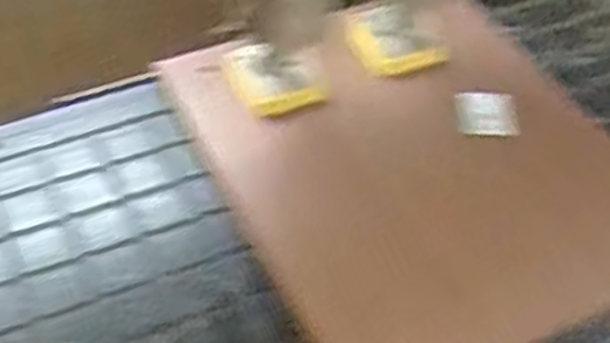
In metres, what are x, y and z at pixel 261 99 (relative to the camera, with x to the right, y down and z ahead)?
(-0.046, -0.074, 0.927)

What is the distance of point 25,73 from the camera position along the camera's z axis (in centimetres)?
186.6

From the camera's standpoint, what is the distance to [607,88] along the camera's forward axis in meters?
1.02

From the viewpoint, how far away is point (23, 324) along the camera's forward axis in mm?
764

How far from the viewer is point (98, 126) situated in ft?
3.12

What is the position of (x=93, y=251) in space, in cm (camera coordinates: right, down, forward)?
(-19.7, 7.5, 82.8)

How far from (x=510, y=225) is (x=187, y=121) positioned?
34.3cm

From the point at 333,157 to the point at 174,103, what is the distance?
0.628 feet

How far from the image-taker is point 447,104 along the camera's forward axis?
947 millimetres

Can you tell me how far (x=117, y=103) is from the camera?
98.3cm

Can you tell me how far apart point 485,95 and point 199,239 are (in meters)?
0.34

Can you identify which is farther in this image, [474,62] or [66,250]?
[474,62]

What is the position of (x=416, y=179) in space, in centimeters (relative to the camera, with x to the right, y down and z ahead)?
(10.9, 0.7, 88.6)

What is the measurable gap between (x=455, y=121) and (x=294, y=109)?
0.551ft

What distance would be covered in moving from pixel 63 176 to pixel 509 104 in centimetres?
46.5

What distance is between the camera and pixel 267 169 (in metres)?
0.89

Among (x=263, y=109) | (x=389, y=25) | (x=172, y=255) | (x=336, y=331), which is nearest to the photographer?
(x=336, y=331)

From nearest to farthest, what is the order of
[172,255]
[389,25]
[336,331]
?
[336,331]
[172,255]
[389,25]

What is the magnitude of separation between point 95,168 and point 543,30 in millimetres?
566

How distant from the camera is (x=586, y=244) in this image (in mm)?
830

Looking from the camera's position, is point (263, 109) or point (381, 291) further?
point (263, 109)

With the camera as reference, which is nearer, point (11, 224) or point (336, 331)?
point (336, 331)

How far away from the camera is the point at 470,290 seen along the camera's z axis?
79.7cm
